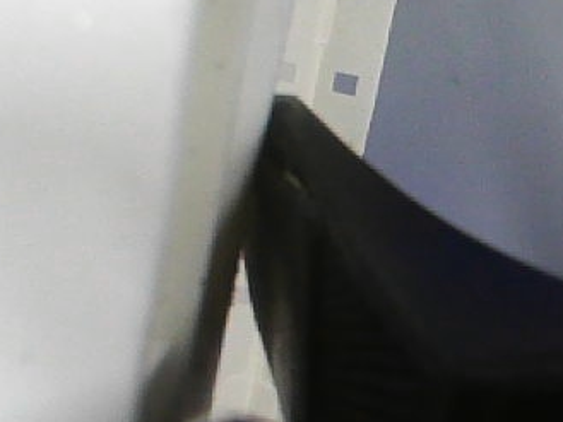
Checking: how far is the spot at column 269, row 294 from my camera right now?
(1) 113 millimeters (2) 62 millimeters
1

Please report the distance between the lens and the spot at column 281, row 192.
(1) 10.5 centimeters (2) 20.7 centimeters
1

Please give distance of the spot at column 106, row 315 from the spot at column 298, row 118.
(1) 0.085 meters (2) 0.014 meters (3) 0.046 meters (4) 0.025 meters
3

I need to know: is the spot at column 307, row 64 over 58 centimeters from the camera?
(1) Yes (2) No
2

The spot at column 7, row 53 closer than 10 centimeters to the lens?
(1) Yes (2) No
1

